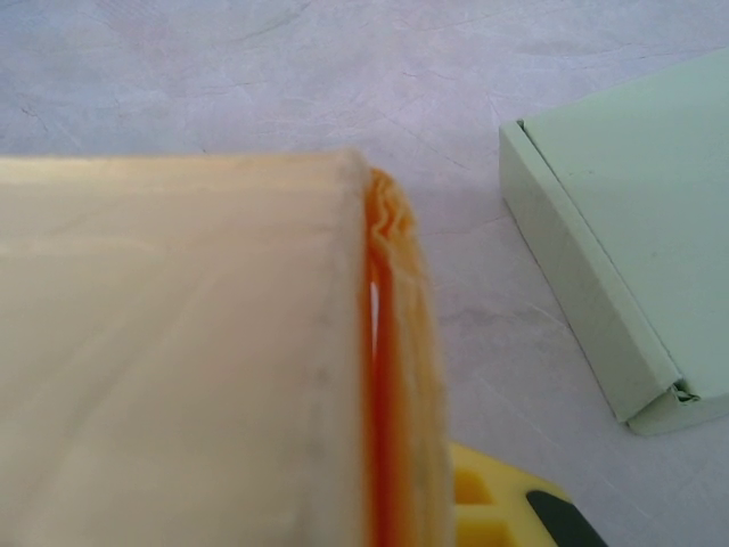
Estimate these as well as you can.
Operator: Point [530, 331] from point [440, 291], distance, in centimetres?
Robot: 3.7 centimetres
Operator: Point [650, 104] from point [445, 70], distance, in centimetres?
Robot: 12.0 centimetres
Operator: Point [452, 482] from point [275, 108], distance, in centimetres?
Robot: 23.8 centimetres
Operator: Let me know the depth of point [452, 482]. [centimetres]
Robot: 7.0 centimetres
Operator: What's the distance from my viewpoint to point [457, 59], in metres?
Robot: 0.241 metres
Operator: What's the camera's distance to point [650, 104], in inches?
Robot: 5.7 inches
